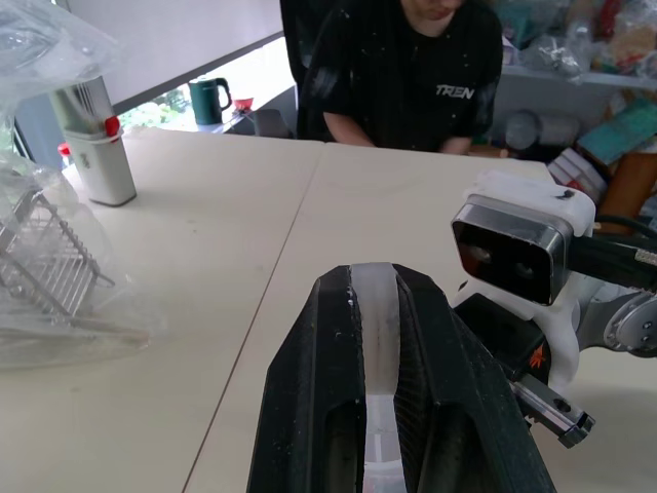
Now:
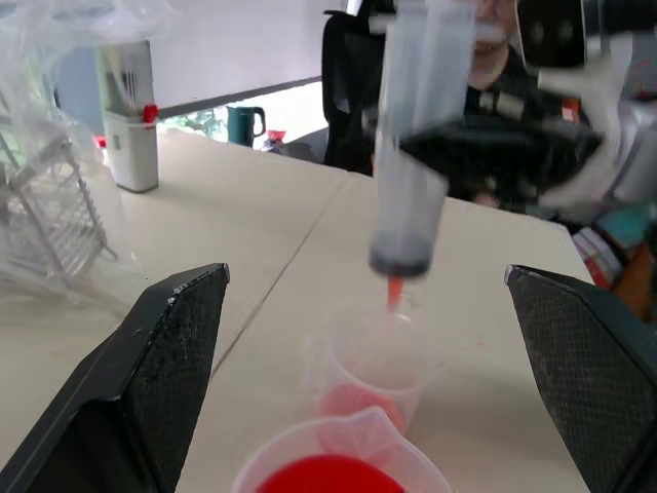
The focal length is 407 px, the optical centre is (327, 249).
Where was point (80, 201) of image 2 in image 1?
[66, 241]
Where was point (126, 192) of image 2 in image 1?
[105, 207]
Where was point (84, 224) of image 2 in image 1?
[74, 262]
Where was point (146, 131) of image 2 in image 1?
[112, 145]
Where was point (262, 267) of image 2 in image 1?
[254, 264]
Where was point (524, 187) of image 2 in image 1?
moved
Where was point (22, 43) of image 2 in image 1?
out of view
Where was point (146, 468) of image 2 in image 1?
on the gripper
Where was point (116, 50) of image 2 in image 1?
hidden
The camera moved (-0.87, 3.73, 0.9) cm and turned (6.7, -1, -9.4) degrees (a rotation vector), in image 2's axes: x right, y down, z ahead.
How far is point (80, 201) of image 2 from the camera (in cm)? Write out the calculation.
In image 1: (66, 241)
Lens distortion: small
With the camera's turn undone = (66, 241) rotated by (-6.7, 1, 9.4) degrees = (77, 247)
Disparity in y = 247 − 201 = 46 px
Pixels from centre = 247 − 249 = -2 px
Depth = (focal length × move down − pixels from centre × move ahead) / disparity = (407 × 3.73 − (-2) × 0.9) / 46 = (1518.11 − (-1.8)) / 46 = 1519.91 / 46 = 33.0 cm
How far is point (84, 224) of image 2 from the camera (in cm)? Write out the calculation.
In image 1: (74, 262)
Lens distortion: small
With the camera's turn undone = (74, 262) rotated by (-6.7, 1, 9.4) degrees = (80, 269)
Disparity in y = 269 − 224 = 45 px
Pixels from centre = 269 − 249 = 20 px
Depth = (focal length × move down − pixels from centre × move ahead) / disparity = (407 × 3.73 − 20 × 0.9) / 45 = (1518.11 − 18) / 45 = 1500.11 / 45 = 33.3 cm
